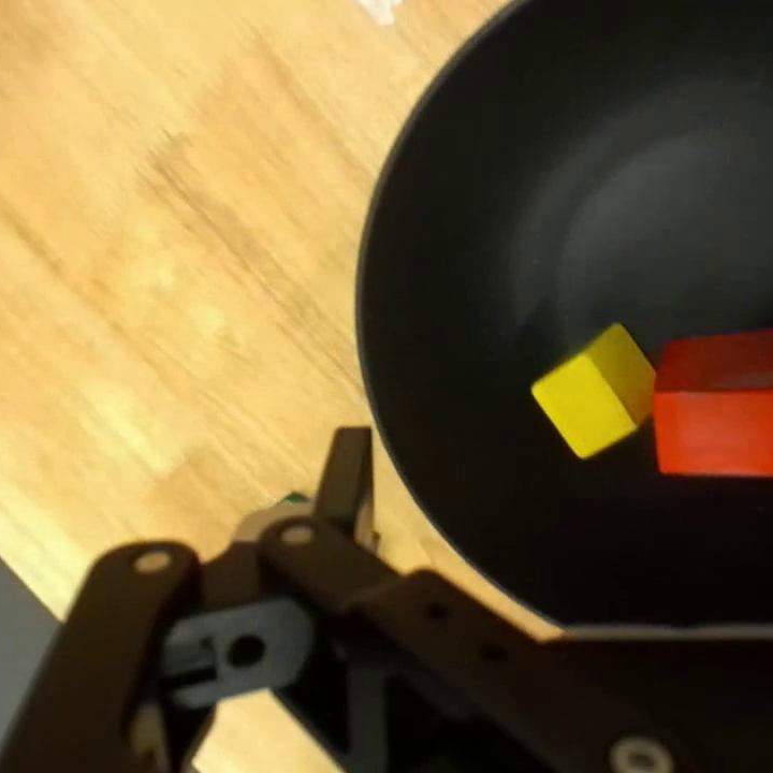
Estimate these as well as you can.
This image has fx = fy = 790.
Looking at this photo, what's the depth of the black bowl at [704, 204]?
22.5 cm
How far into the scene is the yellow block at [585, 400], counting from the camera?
23.1 cm
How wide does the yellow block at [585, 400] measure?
3.4 cm
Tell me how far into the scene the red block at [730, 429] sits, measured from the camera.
20.8 cm
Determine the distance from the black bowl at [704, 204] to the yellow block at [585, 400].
6.6 cm
